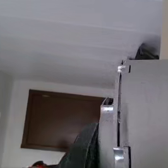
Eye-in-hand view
lens-to-lid at (108, 149) distance ... 74 millimeters.
depth of the spot at (147, 124) ... 70 millimeters.
estimated depth of the spot at (115, 110) ... 77 millimeters.
the spot at (135, 105) camera range ... 75 millimeters.
